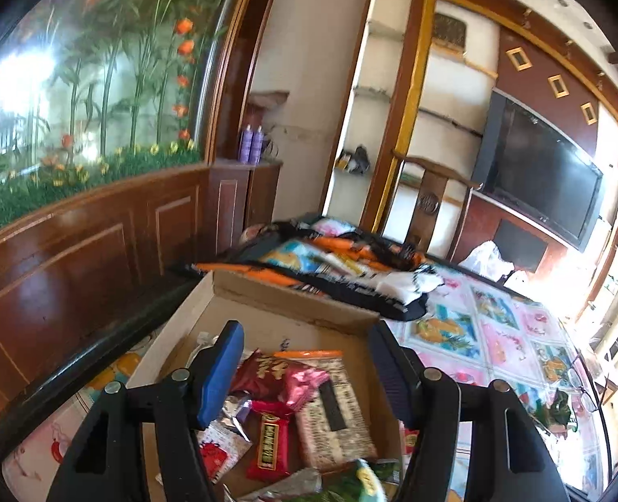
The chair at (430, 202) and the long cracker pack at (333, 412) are 1.057 m apart.
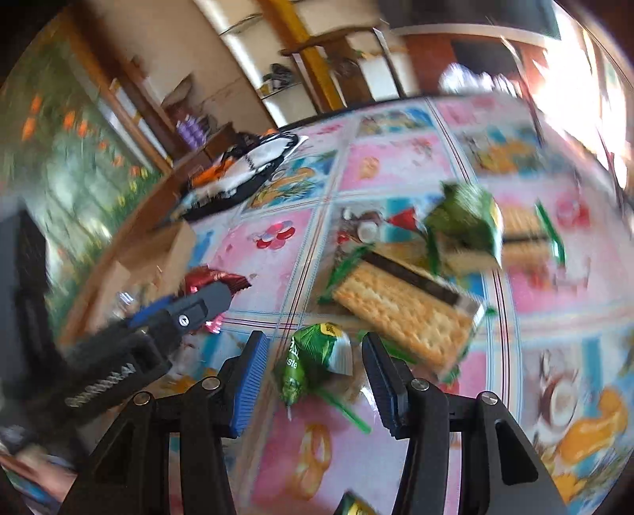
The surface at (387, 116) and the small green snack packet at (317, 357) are 0.422 m apart.
